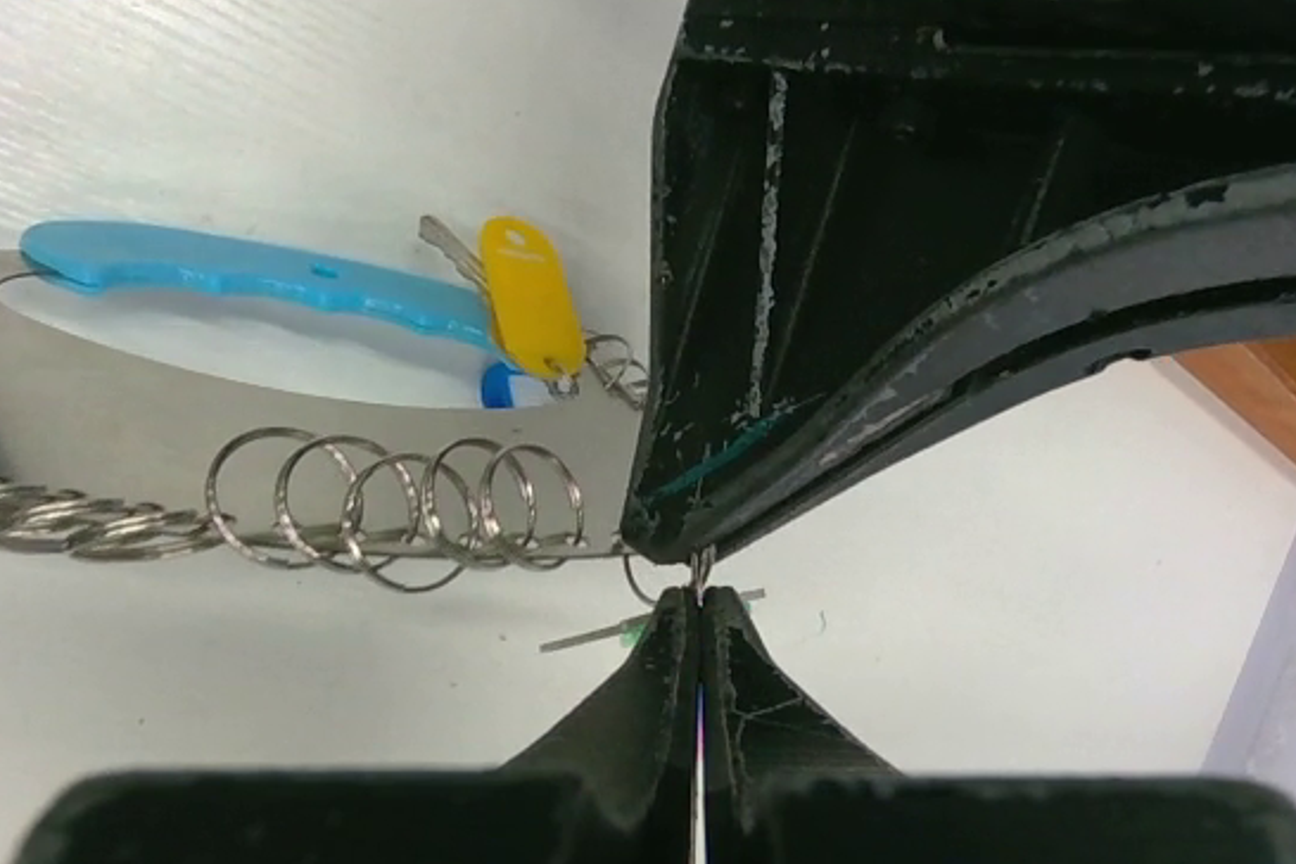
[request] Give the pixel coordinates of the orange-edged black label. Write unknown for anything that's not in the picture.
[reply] unknown
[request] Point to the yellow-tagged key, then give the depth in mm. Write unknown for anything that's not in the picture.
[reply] (x=532, y=295), 260 mm
